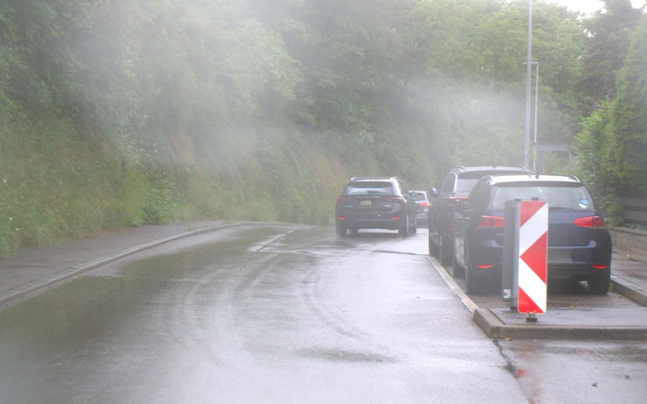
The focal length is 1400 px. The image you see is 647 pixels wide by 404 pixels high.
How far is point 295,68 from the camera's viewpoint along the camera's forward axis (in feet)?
210

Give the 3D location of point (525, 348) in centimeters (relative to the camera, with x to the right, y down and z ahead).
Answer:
(179, 129, 1245)

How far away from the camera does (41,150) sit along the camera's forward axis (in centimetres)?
2595

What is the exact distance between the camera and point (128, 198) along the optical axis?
30.9 metres

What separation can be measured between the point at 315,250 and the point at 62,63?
15.5m

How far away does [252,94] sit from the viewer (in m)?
56.9

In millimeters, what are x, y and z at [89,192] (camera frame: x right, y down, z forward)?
(-4757, -178, 28520)

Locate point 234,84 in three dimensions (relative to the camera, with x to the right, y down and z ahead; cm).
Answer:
(-337, -440, 5317)

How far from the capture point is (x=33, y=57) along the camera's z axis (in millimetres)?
24548

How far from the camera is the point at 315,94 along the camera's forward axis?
236 ft

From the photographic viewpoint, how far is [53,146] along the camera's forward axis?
27.1 meters

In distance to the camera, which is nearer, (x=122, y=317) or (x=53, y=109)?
(x=53, y=109)

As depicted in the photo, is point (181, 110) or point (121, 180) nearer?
point (121, 180)

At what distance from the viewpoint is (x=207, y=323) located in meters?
14.0

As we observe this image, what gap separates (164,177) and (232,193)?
9.58 metres

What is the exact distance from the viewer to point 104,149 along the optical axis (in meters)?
32.8

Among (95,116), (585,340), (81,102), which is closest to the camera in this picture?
(585,340)

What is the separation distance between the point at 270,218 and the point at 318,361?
44.5m

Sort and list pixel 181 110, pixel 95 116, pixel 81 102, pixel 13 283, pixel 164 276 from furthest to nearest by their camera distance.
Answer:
pixel 181 110 → pixel 164 276 → pixel 95 116 → pixel 81 102 → pixel 13 283

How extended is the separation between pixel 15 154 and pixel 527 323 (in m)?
13.2

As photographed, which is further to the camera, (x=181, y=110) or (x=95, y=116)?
(x=181, y=110)

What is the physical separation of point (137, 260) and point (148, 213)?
1142 centimetres

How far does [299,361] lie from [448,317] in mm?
1949
